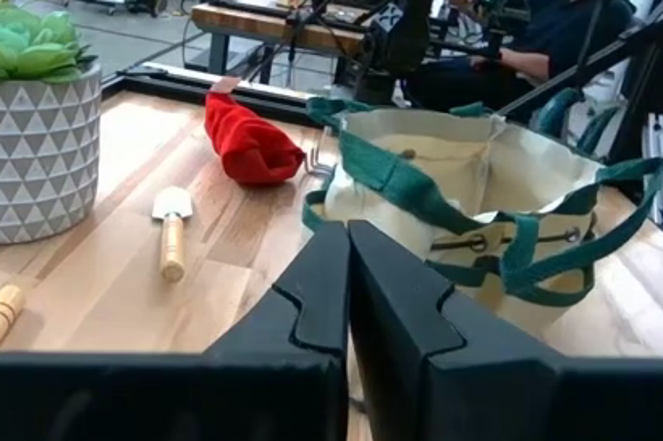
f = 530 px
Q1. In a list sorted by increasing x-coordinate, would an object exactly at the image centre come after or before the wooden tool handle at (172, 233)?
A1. After

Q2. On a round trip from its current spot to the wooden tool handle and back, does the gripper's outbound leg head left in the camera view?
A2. Yes

